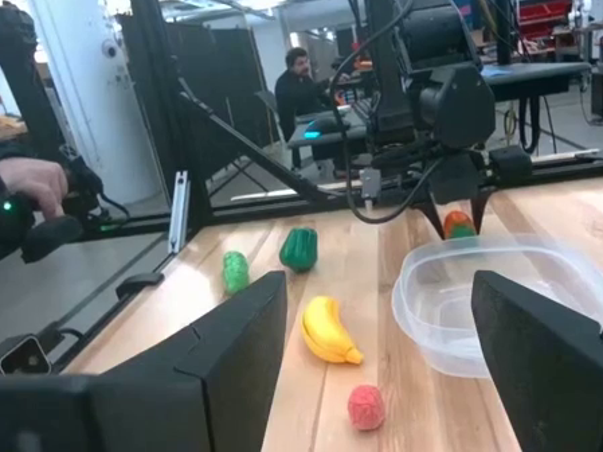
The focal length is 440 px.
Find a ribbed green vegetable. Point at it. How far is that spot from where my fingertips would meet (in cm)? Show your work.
Where the fingertips would meet: at (383, 288), depth ≈ 10.9 cm
Ribbed green vegetable: at (298, 256), depth ≈ 54.6 cm
Ahead = object depth - fingertip depth = 54.6 - 10.9 = 43.7 cm
Right of the fingertips ≈ -6.3 cm
Down from the fingertips ≈ 3.5 cm
Distance = √(ahead² + right² + down²) = √(43.7² + (-6.3)² + 3.5²) = 44.3 cm
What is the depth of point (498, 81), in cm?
108.6
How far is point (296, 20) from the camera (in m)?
4.33
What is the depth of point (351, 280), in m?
0.52
